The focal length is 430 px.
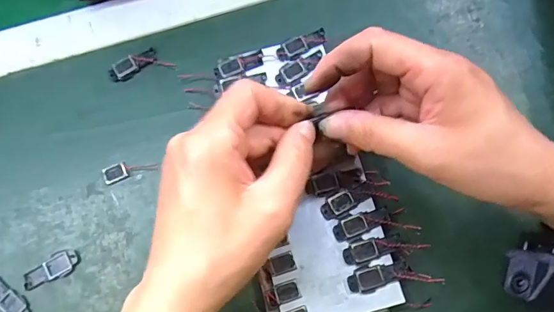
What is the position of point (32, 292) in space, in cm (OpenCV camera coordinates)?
(-17.2, 9.6, 30.4)

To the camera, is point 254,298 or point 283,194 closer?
point 283,194

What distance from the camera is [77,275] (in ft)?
1.01

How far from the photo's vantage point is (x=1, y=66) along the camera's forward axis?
1.149 ft

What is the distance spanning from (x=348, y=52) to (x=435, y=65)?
0.144 feet

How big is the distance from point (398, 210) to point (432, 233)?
2.9 centimetres

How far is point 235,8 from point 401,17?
0.14m

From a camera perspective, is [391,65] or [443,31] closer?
[391,65]

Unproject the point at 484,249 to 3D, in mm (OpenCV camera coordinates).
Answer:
(143, 64, 297)

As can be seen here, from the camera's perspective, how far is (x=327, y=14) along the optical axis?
367mm

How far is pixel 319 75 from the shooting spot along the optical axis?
23.7cm

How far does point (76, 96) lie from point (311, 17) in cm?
20.2

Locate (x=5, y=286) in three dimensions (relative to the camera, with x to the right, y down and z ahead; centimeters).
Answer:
(-19.2, 9.2, 30.6)

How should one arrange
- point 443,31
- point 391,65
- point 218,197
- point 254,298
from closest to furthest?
point 218,197
point 391,65
point 254,298
point 443,31

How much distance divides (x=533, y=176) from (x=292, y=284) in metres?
0.16

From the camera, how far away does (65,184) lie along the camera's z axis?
1.070 ft

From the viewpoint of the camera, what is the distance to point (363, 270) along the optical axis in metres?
0.28

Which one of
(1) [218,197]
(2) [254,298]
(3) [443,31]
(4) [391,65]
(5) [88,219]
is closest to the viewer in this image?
(1) [218,197]

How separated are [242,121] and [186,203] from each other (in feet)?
0.16

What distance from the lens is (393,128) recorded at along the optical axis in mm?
231

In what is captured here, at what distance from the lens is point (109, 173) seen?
322 mm

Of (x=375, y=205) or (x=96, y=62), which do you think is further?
(x=96, y=62)

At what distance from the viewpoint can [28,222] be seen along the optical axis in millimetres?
318
